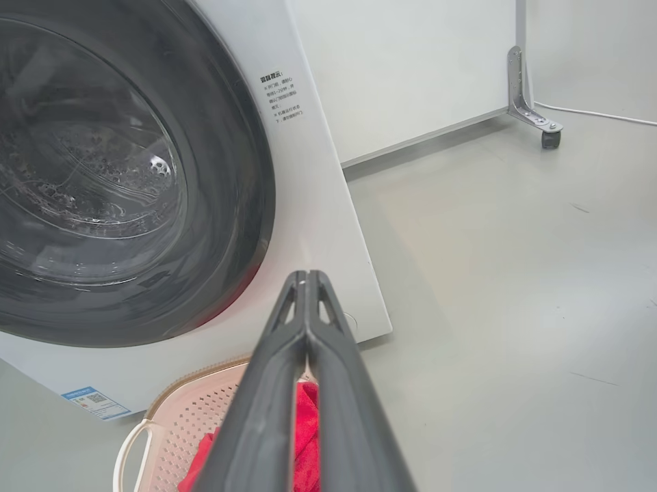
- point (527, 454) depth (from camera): 42.5 centimetres.
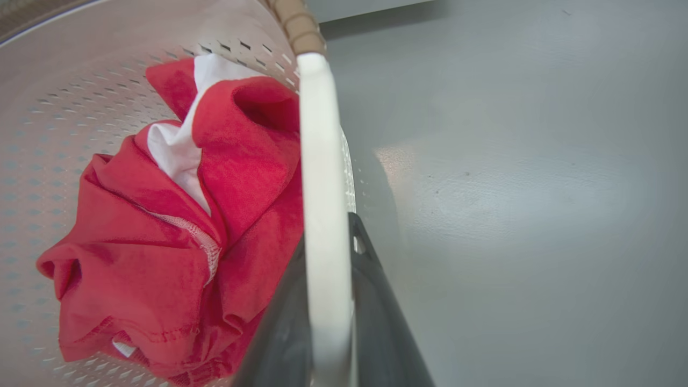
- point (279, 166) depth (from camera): 14.9 centimetres.
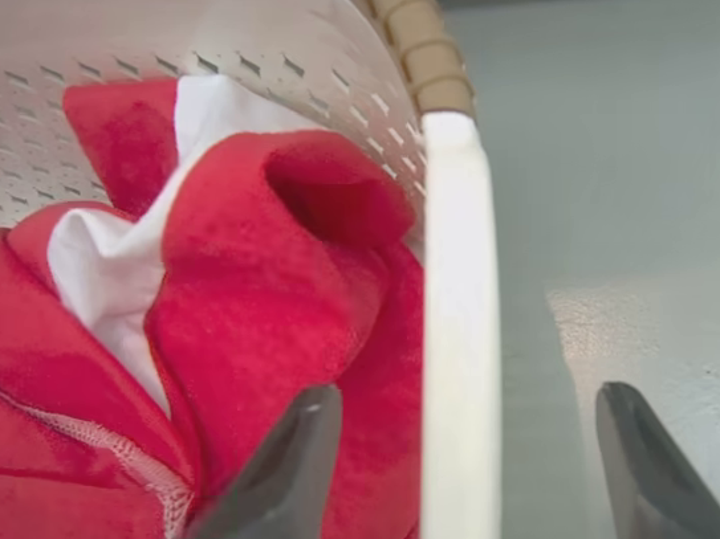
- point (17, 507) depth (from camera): 17.0 centimetres.
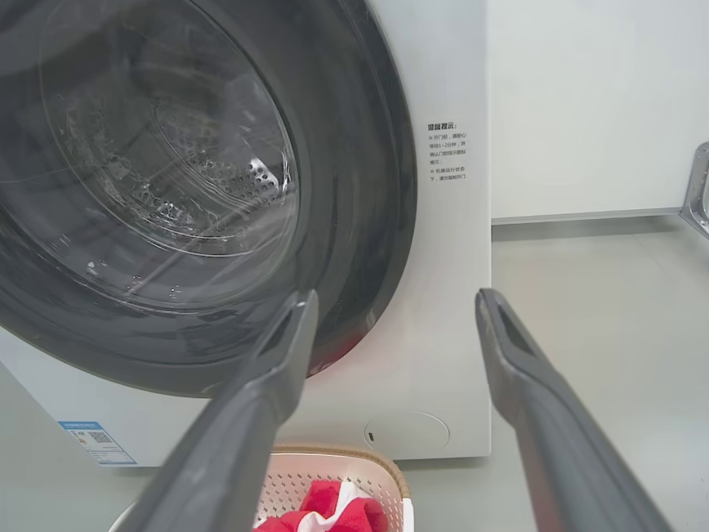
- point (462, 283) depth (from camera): 40.1 centimetres.
